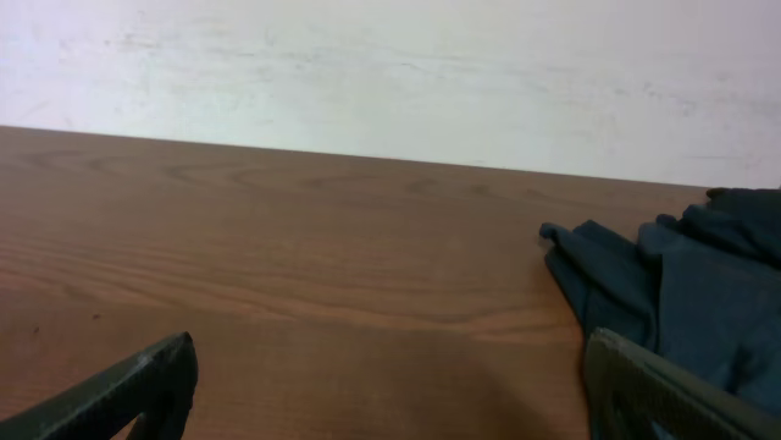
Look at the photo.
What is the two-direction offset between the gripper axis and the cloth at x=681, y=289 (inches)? right 9.7 inches, down 4.7 inches
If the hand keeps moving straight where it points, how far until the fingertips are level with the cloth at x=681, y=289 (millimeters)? ~205 millimeters
